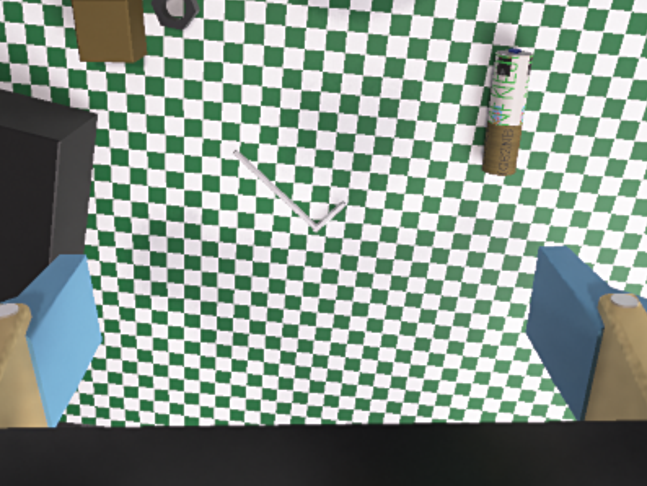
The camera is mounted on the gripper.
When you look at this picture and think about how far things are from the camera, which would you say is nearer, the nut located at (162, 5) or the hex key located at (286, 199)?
the nut
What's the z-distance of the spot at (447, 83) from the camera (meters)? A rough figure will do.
~0.27 meters
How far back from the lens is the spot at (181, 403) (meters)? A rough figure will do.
~0.35 meters
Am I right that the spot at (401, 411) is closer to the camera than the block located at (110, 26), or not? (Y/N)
N
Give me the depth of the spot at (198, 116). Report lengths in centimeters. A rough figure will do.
~28 centimeters
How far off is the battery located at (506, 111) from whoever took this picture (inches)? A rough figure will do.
~10 inches
